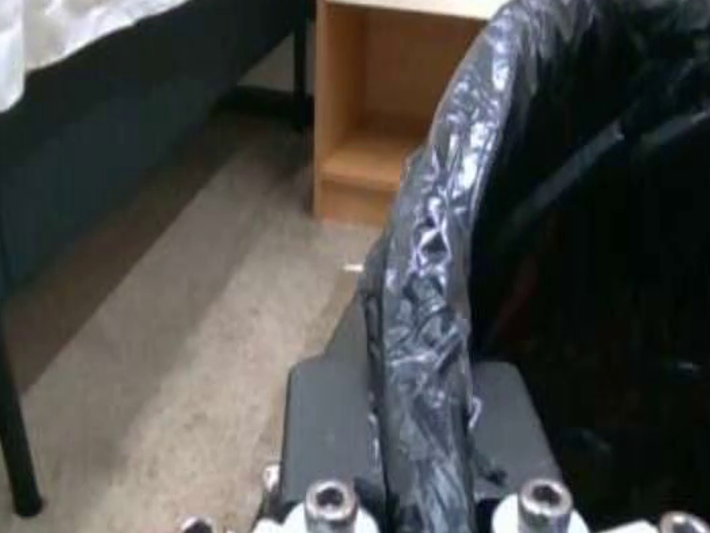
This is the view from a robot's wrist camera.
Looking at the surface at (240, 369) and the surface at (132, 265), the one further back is the surface at (132, 265).
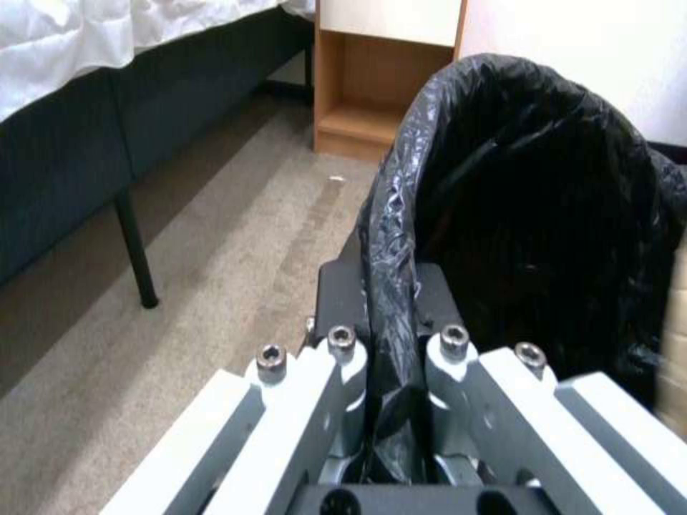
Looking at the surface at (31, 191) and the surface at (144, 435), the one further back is the surface at (144, 435).
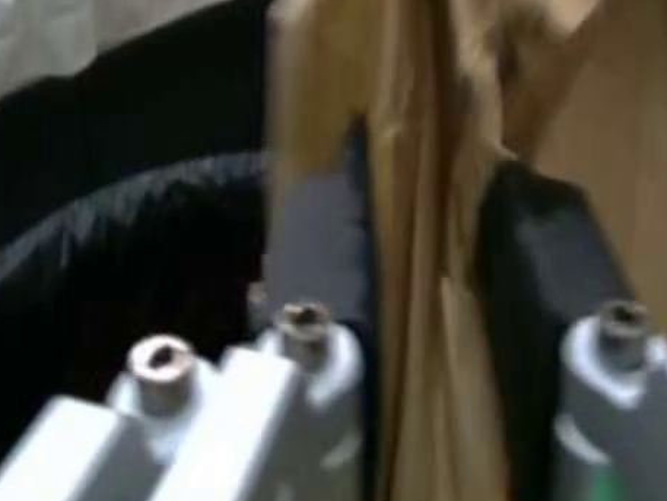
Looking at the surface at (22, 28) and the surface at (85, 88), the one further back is the surface at (85, 88).
